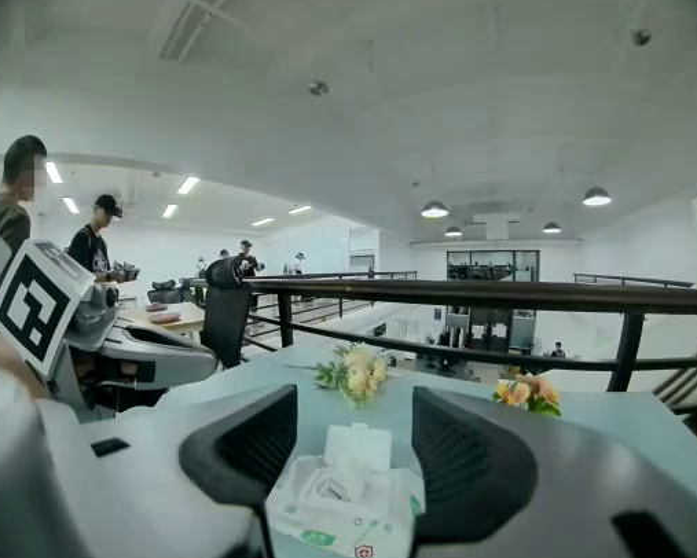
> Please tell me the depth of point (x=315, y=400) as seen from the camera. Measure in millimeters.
429 mm.
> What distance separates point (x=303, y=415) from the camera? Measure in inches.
It's roughly 14.7 in from the lens.
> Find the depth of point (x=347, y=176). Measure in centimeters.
351.5 cm or so.
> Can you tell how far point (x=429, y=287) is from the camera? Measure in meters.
Depth: 0.610 m.
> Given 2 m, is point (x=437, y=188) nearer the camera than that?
No.
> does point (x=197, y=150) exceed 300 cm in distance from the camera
No.
